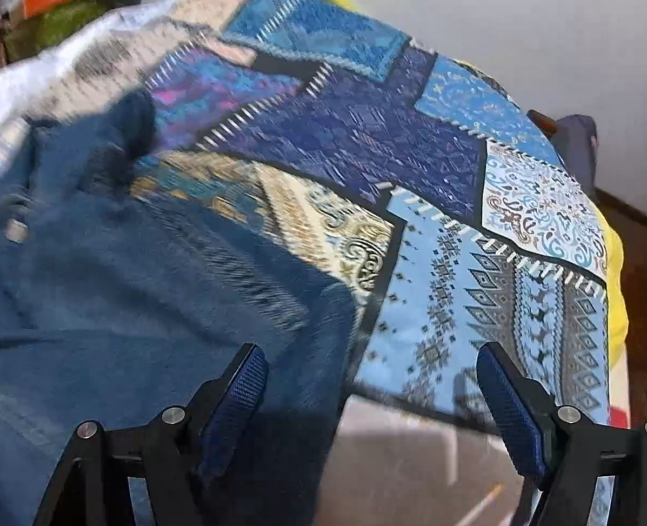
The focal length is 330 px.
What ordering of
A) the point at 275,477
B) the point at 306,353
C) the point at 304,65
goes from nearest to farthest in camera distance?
the point at 275,477
the point at 306,353
the point at 304,65

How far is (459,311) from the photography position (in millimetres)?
163

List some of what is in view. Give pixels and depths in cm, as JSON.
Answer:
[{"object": "jacket", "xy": [97, 314], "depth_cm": 13.6}]

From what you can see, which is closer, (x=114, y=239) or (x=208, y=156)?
(x=114, y=239)

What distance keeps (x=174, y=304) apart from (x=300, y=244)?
69 millimetres

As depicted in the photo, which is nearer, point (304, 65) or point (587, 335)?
point (587, 335)

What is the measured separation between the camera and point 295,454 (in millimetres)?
119

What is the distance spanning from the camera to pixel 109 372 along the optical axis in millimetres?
125

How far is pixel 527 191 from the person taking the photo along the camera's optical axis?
0.249m

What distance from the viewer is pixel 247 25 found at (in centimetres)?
38.6

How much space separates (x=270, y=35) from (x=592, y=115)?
1.363m

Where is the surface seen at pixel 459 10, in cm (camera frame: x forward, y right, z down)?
(85.1, 44.6, -90.1)

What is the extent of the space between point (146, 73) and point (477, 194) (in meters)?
0.418

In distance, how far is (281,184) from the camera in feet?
0.614

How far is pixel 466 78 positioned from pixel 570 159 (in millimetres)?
923

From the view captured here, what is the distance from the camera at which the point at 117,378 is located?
126 mm

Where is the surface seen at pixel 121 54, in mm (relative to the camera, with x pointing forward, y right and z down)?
(342, -303, -290)

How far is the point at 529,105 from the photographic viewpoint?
104.8 centimetres
